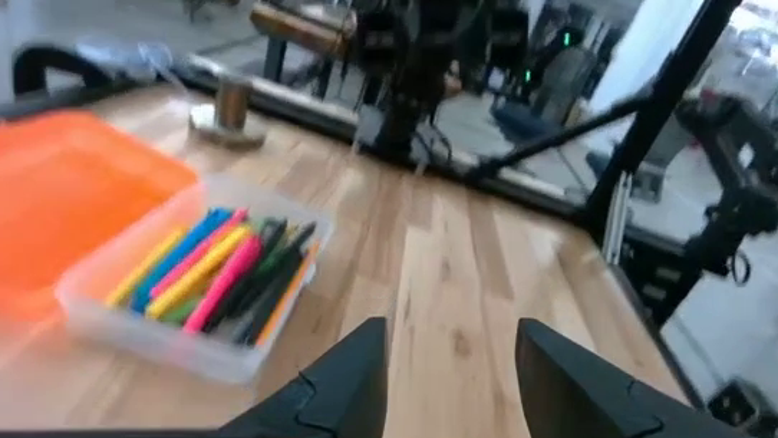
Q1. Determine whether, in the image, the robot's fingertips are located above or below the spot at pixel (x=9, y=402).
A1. Above.

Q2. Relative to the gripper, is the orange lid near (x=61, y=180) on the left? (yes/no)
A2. Yes.

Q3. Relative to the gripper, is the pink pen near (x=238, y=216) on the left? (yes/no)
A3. Yes.

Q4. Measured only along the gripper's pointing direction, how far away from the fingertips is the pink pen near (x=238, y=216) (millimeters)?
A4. Roughly 322 mm.

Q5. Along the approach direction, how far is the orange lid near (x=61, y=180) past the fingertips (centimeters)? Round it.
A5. 30 cm forward.

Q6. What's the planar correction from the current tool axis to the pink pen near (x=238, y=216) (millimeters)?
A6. 176 mm left, 51 mm down.

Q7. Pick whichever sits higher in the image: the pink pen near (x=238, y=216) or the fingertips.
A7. The pink pen near (x=238, y=216).

